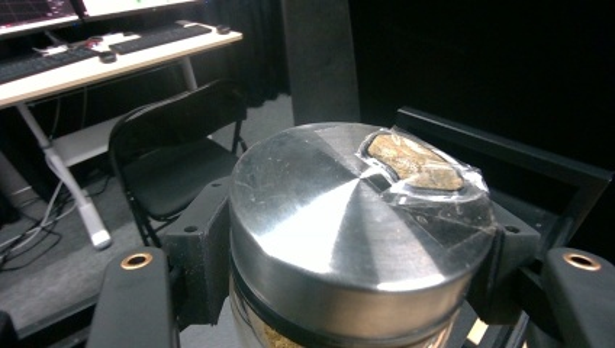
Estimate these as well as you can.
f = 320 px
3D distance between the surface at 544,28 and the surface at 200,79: 189.1 centimetres.
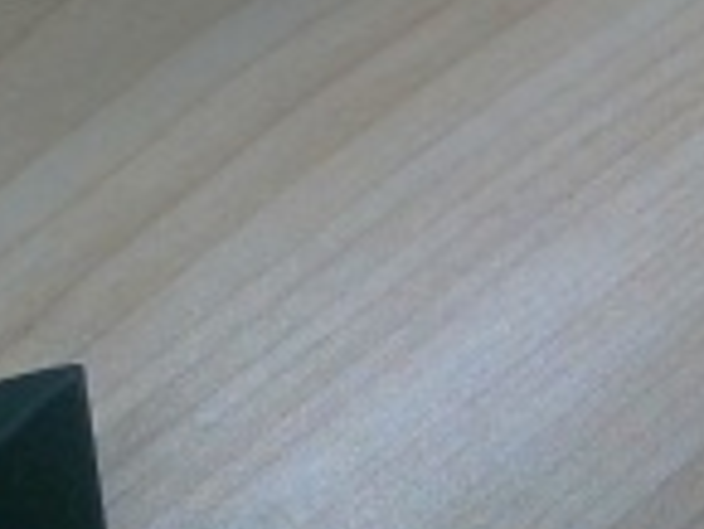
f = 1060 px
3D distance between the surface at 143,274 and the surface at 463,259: 3.1 centimetres.
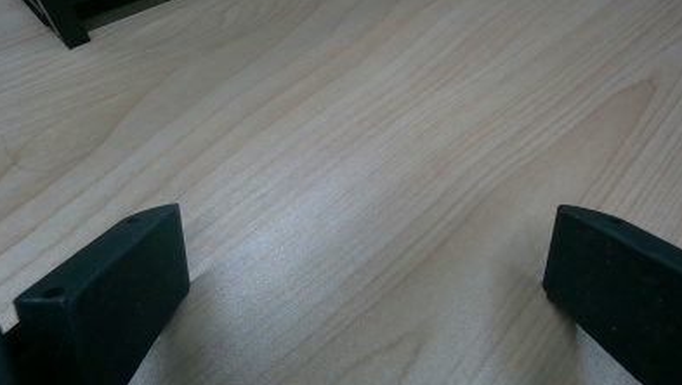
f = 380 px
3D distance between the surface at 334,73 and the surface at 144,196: 7.2 centimetres.
